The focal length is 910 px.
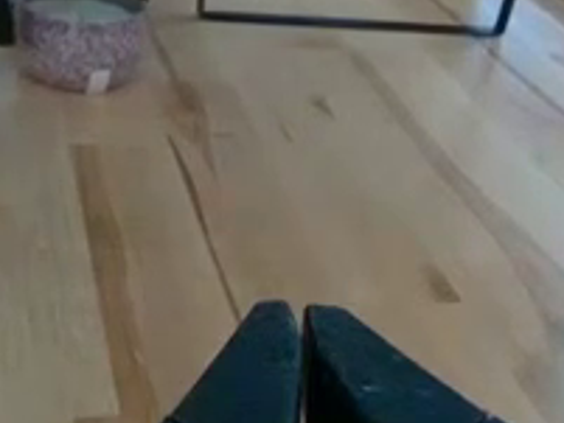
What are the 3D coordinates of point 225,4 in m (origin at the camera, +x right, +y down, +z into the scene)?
(-0.035, -0.126, 0.552)

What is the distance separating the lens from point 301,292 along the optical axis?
1.056 ft

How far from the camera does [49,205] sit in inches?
13.33

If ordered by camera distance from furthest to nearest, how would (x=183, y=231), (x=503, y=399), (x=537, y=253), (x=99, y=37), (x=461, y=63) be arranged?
1. (x=461, y=63)
2. (x=99, y=37)
3. (x=537, y=253)
4. (x=183, y=231)
5. (x=503, y=399)

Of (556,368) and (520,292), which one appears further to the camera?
(520,292)

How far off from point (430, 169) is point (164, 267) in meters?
0.152

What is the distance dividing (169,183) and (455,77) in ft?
0.705

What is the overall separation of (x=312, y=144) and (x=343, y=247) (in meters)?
0.082

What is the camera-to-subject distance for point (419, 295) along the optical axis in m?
0.333

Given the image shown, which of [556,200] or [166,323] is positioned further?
[556,200]

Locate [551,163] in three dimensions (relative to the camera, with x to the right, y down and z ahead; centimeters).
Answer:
(12.8, -2.3, 44.6)

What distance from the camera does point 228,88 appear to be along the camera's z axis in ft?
1.490

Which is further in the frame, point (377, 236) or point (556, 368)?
point (377, 236)

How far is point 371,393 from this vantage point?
0.269 ft

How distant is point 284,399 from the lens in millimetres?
80

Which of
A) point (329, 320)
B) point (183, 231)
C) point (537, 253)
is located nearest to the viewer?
point (329, 320)

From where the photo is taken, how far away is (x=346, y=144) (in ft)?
1.397

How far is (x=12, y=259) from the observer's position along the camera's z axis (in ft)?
1.006

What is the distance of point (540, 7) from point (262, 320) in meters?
0.604

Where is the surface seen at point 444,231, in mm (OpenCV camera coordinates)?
(65, 8, 375)

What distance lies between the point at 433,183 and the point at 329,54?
0.443ft

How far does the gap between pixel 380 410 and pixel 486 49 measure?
0.514m

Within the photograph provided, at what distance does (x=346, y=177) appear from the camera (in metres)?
0.397
